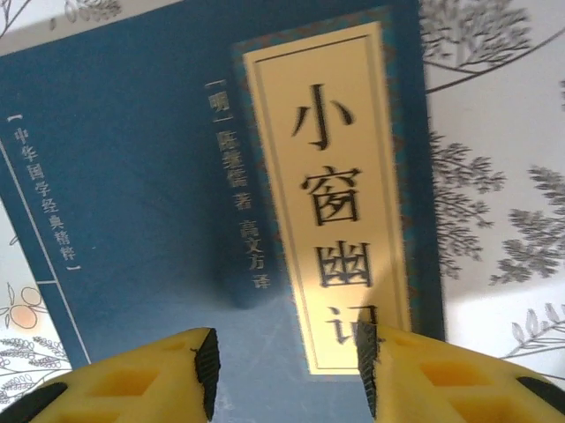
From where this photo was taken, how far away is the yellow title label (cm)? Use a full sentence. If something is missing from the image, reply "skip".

From the viewpoint of this photo, the yellow title label is 9.6 cm away.

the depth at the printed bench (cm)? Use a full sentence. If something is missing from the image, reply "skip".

skip

